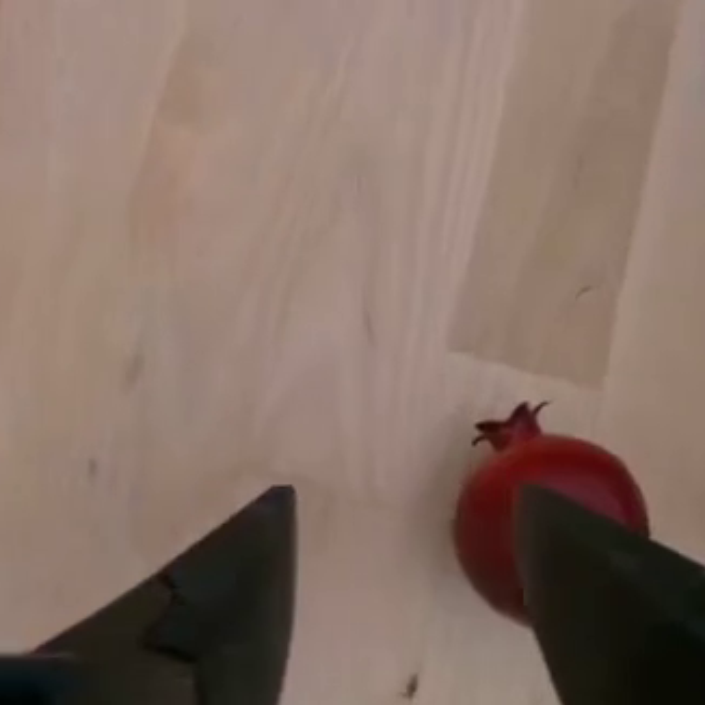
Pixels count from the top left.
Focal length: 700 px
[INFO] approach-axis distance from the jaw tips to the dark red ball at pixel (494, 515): 4.7 cm.
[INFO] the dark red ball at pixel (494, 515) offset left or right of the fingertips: Right 2.6 cm.
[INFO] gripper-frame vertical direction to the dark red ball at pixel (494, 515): Down.
